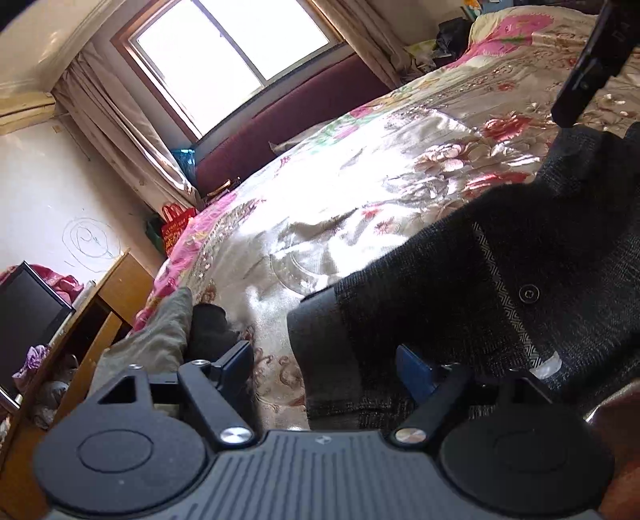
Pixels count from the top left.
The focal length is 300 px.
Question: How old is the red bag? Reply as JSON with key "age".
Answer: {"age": "can't tell from the photo"}

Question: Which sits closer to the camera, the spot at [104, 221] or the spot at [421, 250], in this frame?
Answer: the spot at [421, 250]

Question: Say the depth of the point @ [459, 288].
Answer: 16.7 centimetres

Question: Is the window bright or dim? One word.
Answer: Bright

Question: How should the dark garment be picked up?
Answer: Pinch a fabric fold and lift gently

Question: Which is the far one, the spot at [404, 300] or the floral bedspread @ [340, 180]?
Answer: the floral bedspread @ [340, 180]

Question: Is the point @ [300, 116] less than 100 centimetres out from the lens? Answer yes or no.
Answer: no

